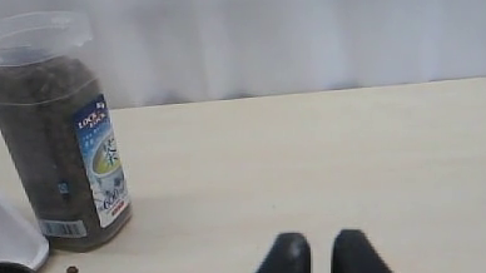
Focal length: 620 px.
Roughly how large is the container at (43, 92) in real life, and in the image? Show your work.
Actual size ≈ 17.9 cm
Edge pixels: (18, 16), (111, 238)
Apparent size = √((111 − 18)² + (238 − 16)²) = 241 px
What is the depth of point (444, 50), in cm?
69.4
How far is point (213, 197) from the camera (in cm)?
53.2
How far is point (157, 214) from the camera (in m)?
0.516
